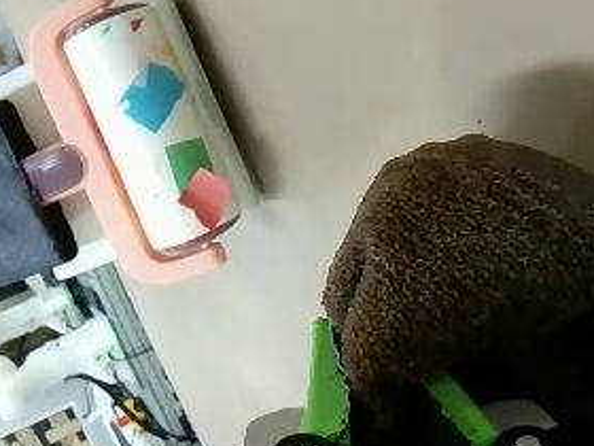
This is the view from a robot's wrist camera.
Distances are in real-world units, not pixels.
* **est. distance point (107, 304) to point (43, 75):** 179.7 centimetres
* **point (259, 88) depth estimate:** 30.4 centimetres
* **point (153, 41) z-depth:** 30.3 centimetres
* **point (236, 289) camera distance:** 45.2 centimetres
* **camera range to point (198, 304):** 54.5 centimetres
* **depth separation point (145, 198) to point (107, 304):** 172.9 centimetres
